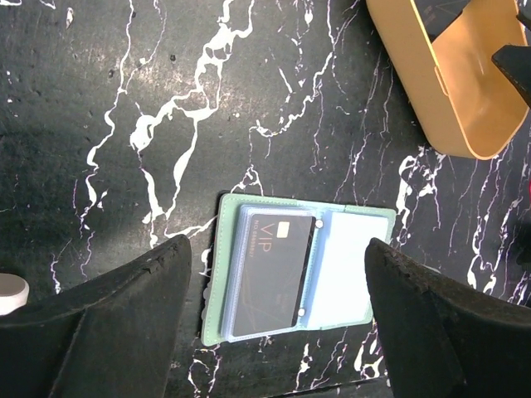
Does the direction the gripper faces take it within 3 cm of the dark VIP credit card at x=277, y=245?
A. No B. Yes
A
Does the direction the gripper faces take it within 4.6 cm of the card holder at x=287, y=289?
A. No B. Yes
A
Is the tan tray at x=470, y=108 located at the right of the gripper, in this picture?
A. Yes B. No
A
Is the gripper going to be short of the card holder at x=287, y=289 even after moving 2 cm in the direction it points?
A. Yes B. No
A
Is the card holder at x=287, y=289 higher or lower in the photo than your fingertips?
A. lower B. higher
A
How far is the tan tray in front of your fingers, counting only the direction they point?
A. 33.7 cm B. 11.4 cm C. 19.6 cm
C
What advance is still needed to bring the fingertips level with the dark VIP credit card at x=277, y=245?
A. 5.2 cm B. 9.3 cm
A
